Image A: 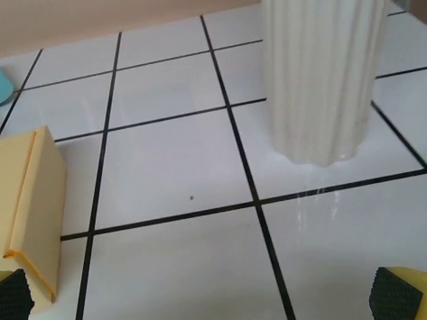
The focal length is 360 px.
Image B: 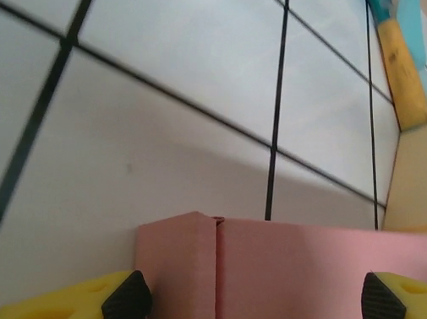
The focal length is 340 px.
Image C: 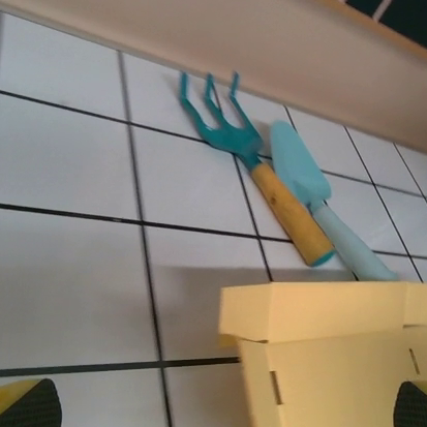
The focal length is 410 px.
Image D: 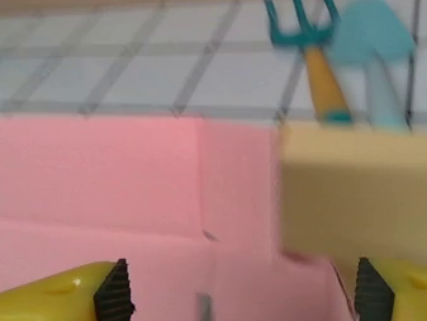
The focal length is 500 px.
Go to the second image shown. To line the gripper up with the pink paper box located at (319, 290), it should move 2.1 cm to the right and 1.3 cm down.
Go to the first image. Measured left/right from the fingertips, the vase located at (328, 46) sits 6.1 cm to the right.
